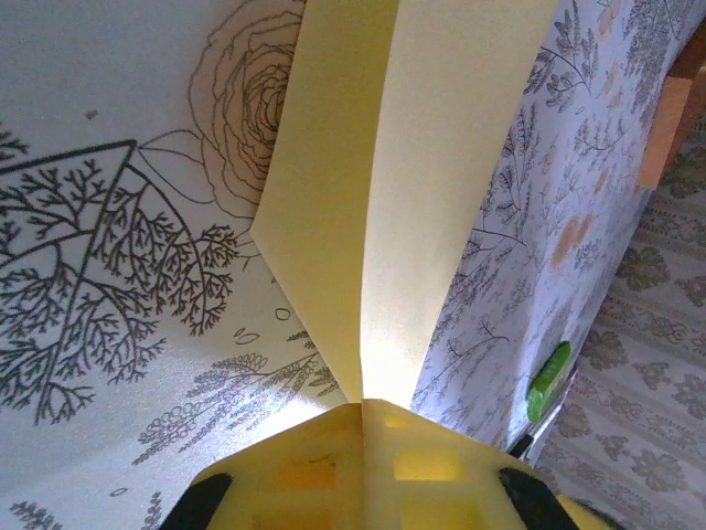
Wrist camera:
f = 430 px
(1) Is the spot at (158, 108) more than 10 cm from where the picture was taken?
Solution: no
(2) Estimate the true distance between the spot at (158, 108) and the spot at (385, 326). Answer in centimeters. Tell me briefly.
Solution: Between the spot at (158, 108) and the spot at (385, 326), the distance is 7 cm.
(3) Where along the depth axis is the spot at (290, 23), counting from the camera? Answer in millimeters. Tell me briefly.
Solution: The spot at (290, 23) lies at roughly 75 mm from the camera.
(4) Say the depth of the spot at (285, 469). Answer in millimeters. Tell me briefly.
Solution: The estimated depth of the spot at (285, 469) from the camera is 72 mm.
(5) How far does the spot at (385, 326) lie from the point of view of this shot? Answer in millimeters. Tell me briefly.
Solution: The camera sees the spot at (385, 326) at a depth of 110 mm.
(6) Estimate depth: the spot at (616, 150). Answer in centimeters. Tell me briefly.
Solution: The spot at (616, 150) lies at roughly 30 cm from the camera.
